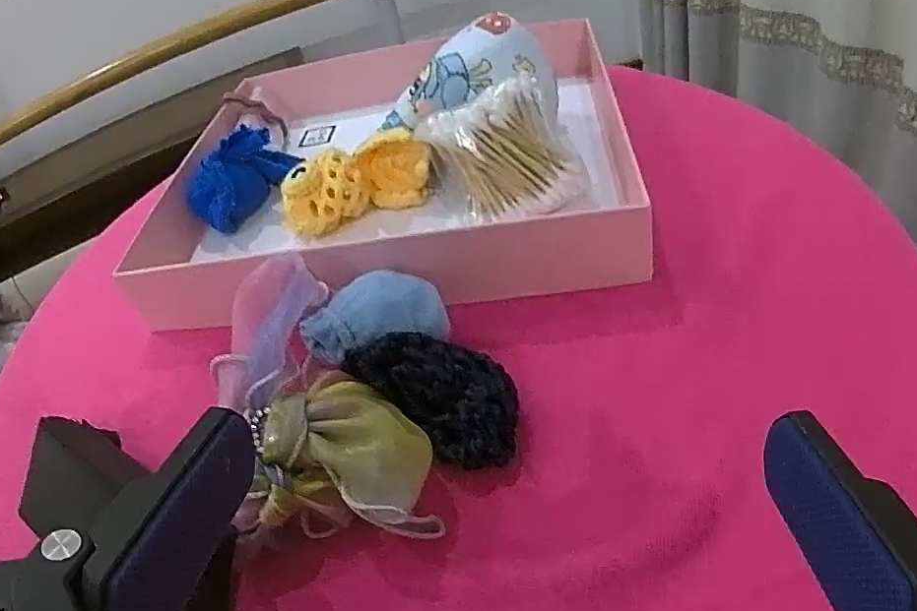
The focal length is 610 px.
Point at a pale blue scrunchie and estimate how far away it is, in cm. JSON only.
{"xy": [383, 303], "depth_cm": 25.5}
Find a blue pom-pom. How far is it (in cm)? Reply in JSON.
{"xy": [235, 179], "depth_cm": 36.6}
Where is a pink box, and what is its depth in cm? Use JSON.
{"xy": [602, 245], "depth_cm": 27.7}
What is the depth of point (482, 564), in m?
0.20
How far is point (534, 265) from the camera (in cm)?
28.3
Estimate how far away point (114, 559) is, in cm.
6.3
